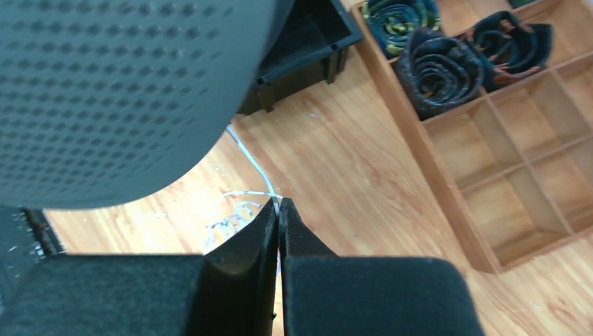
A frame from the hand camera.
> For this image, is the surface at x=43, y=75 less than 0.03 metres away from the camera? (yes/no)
No
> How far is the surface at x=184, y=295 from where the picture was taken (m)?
0.031 metres.
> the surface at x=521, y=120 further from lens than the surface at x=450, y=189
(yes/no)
Yes
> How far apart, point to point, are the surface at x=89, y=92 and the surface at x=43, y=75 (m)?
About 0.010 metres, straight-line.
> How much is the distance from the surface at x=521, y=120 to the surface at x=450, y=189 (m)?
My estimate is 0.155 metres.
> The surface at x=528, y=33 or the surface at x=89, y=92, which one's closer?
The surface at x=89, y=92 is nearer the lens.
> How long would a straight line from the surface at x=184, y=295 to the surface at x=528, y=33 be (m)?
Somewhere around 0.441 metres.
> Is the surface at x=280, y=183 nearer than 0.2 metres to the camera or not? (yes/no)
No
